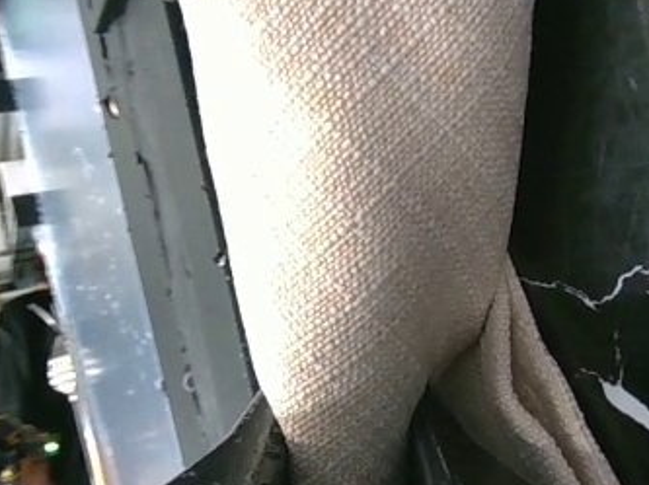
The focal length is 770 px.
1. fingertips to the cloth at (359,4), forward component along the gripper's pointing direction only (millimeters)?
Close to 10 millimeters.
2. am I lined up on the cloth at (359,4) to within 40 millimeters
no
